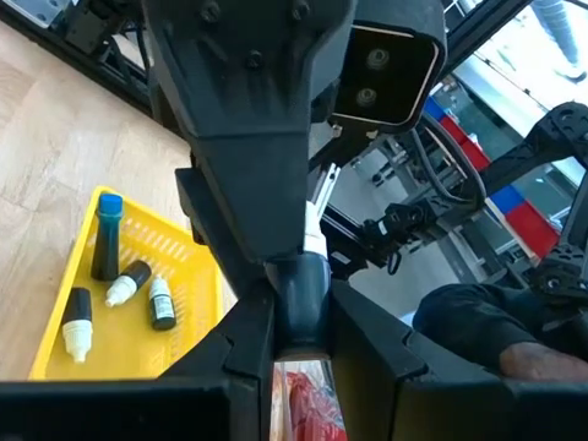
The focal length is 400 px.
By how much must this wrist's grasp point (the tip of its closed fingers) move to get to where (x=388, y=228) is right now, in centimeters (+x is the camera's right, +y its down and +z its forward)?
(17.7, -0.5, 66.2)

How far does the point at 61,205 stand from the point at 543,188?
4.07m

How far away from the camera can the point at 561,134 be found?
23.12 inches

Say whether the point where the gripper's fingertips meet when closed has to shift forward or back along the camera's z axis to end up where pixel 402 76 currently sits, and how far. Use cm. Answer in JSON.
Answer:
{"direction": "forward", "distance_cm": 5.8}

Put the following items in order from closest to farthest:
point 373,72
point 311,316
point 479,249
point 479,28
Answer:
point 311,316, point 373,72, point 479,28, point 479,249

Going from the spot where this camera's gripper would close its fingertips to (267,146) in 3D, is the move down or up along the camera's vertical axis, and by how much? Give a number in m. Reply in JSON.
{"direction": "up", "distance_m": 0.040}

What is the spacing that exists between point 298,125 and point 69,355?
0.739 ft

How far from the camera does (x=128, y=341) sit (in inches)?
10.96

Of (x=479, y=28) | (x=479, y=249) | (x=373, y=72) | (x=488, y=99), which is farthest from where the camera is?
(x=488, y=99)

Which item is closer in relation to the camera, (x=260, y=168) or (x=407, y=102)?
(x=260, y=168)

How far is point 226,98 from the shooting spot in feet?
0.36

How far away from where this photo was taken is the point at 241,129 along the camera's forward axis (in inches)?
4.15

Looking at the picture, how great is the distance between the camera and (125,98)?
1.564 ft

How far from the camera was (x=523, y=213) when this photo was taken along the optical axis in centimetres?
321.0

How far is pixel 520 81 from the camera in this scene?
4.30m

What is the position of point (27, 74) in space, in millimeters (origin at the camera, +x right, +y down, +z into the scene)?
(-266, -147, 373)

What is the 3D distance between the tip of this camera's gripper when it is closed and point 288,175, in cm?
3.2

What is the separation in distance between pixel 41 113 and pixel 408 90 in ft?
1.13

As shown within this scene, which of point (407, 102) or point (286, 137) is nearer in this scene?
point (286, 137)

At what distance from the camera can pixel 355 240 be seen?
2.478 feet

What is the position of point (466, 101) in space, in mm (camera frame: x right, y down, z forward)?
(1833, -1284, 4422)

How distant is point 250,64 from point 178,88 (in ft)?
0.07

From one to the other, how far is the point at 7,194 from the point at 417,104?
0.29 meters

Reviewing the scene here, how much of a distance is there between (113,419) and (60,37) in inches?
20.18

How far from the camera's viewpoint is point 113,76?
0.46 meters

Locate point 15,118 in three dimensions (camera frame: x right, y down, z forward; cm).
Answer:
(-24.6, -9.1, 32.8)

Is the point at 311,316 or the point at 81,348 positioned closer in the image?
the point at 311,316
